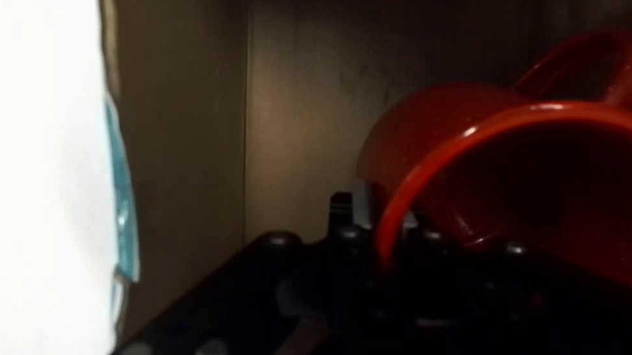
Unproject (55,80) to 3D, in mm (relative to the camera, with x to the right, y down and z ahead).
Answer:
(-158, -59, 274)

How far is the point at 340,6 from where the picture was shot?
25.0 cm

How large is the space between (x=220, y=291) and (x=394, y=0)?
19.6 centimetres

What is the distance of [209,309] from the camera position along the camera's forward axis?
96 mm

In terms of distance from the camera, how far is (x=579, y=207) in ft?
0.615

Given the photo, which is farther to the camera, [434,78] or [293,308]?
[434,78]

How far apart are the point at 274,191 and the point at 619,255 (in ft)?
0.537

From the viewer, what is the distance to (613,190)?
171 millimetres

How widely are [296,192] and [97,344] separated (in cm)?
17.1

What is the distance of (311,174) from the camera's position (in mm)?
268

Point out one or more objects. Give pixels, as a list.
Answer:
- mug [545,184]

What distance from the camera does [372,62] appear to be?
254 mm

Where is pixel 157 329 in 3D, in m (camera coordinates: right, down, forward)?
(-0.030, 0.029, 0.090)

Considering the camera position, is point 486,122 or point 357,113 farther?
point 357,113

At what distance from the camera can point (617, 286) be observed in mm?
114

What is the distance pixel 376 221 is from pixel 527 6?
16.6 cm

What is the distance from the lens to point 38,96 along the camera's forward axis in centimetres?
27.7

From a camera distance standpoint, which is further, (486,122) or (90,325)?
(90,325)
